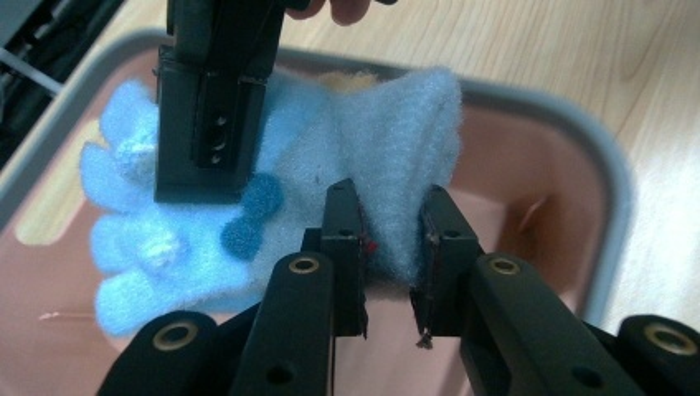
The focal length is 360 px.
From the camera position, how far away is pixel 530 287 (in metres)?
0.062

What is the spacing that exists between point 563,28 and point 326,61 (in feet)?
0.537

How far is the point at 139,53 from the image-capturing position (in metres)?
0.210

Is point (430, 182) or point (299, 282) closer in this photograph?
point (299, 282)

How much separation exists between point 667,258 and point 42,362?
1.028 ft

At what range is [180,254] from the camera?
0.095m

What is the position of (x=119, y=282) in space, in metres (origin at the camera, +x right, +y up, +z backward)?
(-0.063, -0.024, -0.098)

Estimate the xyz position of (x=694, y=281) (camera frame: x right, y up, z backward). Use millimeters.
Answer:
(152, -37, -156)

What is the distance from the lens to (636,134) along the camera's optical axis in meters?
0.185

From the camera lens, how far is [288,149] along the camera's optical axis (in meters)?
0.106

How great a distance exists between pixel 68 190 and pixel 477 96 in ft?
0.762

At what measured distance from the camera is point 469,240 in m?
0.070

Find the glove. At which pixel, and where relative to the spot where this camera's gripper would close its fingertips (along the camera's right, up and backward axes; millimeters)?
(405, 141), offset (3, 20, 29)

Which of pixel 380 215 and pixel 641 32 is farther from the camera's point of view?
pixel 641 32

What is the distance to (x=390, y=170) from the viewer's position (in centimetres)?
8.3

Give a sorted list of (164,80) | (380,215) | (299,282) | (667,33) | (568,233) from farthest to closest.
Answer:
(667,33), (568,233), (164,80), (380,215), (299,282)

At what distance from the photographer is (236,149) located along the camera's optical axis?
0.108 meters
